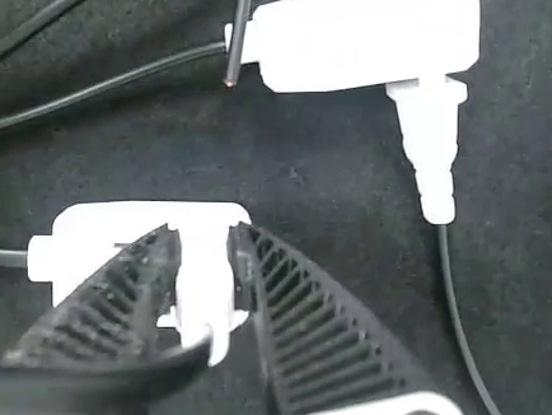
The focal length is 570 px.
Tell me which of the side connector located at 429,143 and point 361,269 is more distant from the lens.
point 361,269
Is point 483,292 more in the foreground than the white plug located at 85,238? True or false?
false
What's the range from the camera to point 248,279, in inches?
~4.6 inches
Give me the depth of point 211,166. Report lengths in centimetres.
~15.5 centimetres
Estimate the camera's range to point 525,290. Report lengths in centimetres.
~17.0 centimetres
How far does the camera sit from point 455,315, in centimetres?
~16.9 centimetres
